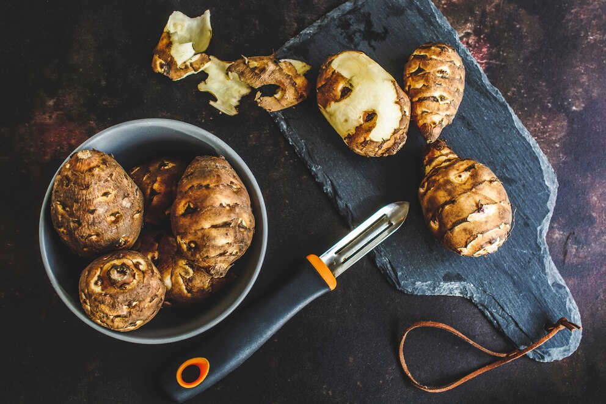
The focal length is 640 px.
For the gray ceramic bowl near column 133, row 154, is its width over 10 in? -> No.
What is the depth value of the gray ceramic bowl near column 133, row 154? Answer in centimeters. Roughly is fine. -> 38
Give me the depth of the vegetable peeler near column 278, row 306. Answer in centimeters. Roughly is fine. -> 40
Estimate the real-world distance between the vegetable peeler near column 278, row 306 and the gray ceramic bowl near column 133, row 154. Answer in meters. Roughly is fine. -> 0.13
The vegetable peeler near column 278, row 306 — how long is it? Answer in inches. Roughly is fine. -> 8
